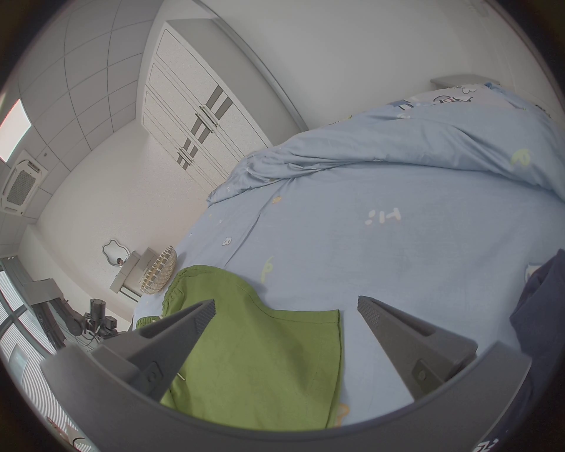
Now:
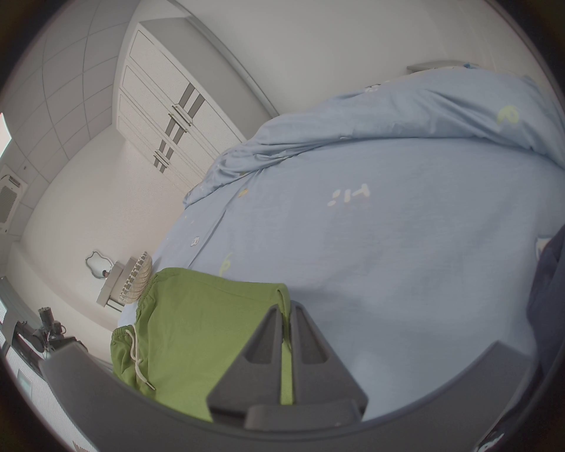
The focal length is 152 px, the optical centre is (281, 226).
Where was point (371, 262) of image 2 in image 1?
[400, 273]
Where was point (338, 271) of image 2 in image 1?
[375, 279]
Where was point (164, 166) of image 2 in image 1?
[187, 163]
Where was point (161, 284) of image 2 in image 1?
[190, 279]
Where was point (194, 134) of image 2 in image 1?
[220, 135]
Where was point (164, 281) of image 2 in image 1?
[194, 277]
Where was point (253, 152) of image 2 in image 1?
[285, 160]
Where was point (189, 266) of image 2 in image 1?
[225, 266]
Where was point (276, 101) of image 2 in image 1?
[301, 107]
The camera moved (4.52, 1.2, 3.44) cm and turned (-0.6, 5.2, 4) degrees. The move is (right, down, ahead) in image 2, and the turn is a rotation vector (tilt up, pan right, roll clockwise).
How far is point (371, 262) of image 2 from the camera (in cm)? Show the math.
In image 1: (400, 273)
Lens distortion: too large to triangulate
Depth by eye: about 10.9 cm
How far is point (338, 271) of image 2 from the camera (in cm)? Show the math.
In image 1: (375, 279)
Lens distortion: too large to triangulate
Depth by eye: about 12.1 cm
